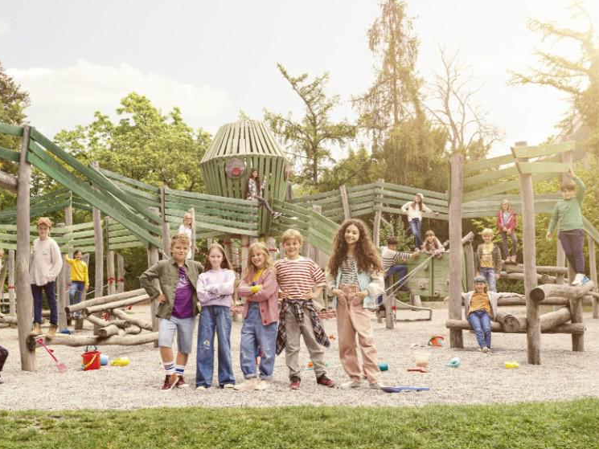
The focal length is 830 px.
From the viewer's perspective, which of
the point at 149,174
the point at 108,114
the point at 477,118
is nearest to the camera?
the point at 477,118

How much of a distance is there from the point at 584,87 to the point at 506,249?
384 cm

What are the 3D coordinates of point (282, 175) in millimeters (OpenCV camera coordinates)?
(-213, -601, 10256)

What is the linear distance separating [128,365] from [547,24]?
14.7ft

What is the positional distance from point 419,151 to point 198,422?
11.9 feet

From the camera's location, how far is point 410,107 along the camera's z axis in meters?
6.81

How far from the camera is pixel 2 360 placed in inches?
246

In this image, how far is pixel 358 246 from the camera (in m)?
5.92

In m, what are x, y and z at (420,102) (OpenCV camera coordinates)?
(0.94, -0.96, 6.70)

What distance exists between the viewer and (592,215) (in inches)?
354

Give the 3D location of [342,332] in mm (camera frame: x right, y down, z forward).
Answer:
(315, 790, 6113)

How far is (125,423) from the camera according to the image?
462cm

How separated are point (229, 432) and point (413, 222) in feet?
14.7

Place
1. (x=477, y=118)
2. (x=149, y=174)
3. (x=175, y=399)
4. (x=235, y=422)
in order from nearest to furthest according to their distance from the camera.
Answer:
(x=235, y=422) → (x=175, y=399) → (x=477, y=118) → (x=149, y=174)

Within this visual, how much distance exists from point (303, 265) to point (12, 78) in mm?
3813

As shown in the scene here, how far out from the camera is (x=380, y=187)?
25.3ft

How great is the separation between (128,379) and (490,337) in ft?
11.7

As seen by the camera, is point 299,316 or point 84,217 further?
point 84,217

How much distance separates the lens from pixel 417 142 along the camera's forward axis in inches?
286

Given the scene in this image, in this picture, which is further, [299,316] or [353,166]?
[353,166]

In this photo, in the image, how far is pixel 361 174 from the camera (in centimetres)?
767

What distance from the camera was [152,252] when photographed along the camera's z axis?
863cm

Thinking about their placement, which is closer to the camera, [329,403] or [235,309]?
[329,403]
